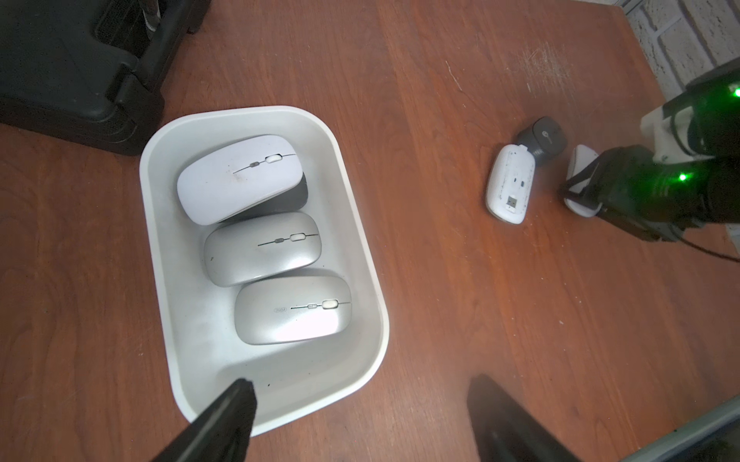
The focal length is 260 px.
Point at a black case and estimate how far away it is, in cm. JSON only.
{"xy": [83, 66], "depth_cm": 21.3}
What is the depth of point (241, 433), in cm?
8.2
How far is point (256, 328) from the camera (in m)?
0.235
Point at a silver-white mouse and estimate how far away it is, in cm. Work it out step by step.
Location: (294, 308)
Edges: (234, 315), (351, 302)
Size in the image = √((351 - 234)² + (315 - 302)²) = 118 px
Actual size ≈ 10.9 cm
Distance from the camera = focal length × actual size / size in the image = 260 × 10.9 / 118 = 24.0 cm
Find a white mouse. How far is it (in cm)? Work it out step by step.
Location: (253, 169)
Edges: (224, 147), (251, 206)
Size in the image = √((251 - 224)² + (206 - 147)²) = 65 px
Actual size ≈ 5.8 cm
Distance from the camera = focal length × actual size / size in the image = 260 × 5.8 / 65 = 23.2 cm
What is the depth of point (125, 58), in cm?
22.5
